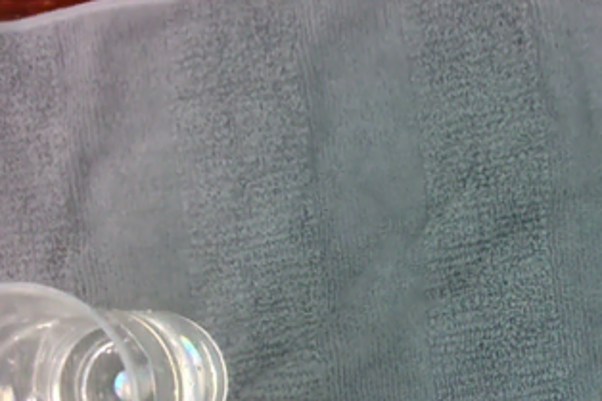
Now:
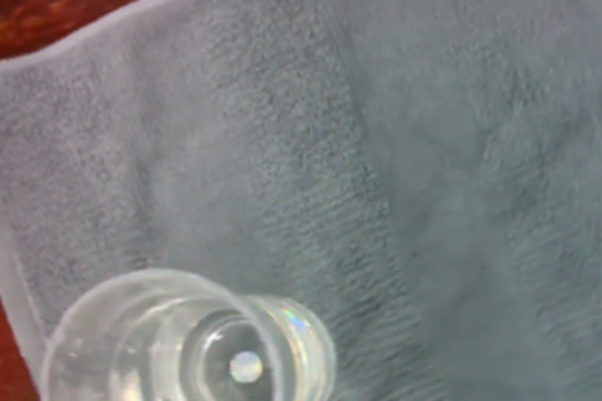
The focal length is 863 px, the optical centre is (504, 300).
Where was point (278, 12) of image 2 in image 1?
[256, 40]
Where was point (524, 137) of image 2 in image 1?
[468, 220]
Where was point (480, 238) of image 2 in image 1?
[401, 309]
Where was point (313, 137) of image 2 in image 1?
[260, 170]
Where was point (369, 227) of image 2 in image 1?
[293, 271]
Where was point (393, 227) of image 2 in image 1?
[318, 277]
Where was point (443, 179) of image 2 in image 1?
[379, 242]
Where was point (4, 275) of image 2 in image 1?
out of view
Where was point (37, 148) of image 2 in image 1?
out of view
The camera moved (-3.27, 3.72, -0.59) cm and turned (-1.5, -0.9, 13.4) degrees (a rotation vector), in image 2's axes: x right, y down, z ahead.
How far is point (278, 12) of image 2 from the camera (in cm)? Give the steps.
In image 1: (256, 40)
Lens distortion: small
Without the rotation = (256, 40) rotated by (1.5, 0.9, -13.4) degrees = (213, 80)
Parallax in y = 80 - 12 = 68 px
Pixels from centre = 80 - 300 = -220 px
Depth = (focal length * move down - pixels from centre * move ahead) / parallax = (863 * 3.72 - (-220) * (-0.59)) / 68 = (3210.36 - 129.8) / 68 = 3080.56 / 68 = 45.3 cm
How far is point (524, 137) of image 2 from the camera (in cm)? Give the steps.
In image 1: (468, 220)
Lens distortion: small
Without the rotation = (468, 220) rotated by (1.5, 0.9, -13.4) degrees = (461, 206)
Parallax in y = 206 - 137 = 69 px
Pixels from centre = 206 - 300 = -94 px
Depth = (focal length * move down - pixels from centre * move ahead) / parallax = (863 * 3.72 - (-94) * (-0.59)) / 69 = (3210.36 - 55.46) / 69 = 3154.9 / 69 = 45.7 cm
